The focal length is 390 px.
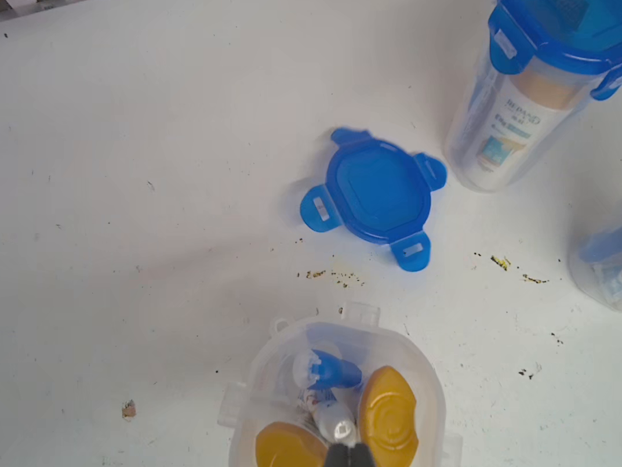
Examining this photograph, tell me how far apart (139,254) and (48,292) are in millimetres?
71

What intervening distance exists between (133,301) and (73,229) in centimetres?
8.0

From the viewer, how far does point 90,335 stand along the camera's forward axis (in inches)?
11.61

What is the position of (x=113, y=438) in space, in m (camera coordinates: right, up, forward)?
(-0.134, -0.131, 0.271)

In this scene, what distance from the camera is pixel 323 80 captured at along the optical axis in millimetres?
366

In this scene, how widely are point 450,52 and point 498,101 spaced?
0.520 ft

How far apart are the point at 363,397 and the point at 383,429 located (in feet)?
0.044

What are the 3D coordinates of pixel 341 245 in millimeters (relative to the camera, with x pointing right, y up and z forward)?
(26, -9, 311)

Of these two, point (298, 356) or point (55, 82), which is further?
point (55, 82)

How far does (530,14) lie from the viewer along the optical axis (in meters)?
0.201

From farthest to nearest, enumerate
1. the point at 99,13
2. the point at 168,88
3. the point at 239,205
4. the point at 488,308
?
the point at 99,13 > the point at 168,88 > the point at 239,205 > the point at 488,308

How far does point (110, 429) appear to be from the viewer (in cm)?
27.3

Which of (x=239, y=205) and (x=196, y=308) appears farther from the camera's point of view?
(x=239, y=205)

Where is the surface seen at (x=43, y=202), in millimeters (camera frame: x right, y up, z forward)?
(-221, 24, 334)

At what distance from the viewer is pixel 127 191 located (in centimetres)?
33.5

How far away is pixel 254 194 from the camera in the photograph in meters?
0.328

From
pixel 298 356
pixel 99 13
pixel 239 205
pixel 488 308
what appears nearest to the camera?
pixel 298 356

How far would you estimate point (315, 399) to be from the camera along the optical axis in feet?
0.557

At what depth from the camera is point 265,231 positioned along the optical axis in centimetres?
31.7

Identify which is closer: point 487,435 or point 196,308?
point 487,435

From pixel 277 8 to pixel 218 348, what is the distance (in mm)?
315

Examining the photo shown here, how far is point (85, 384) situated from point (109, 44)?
0.295 metres

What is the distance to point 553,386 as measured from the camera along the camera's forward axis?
269mm
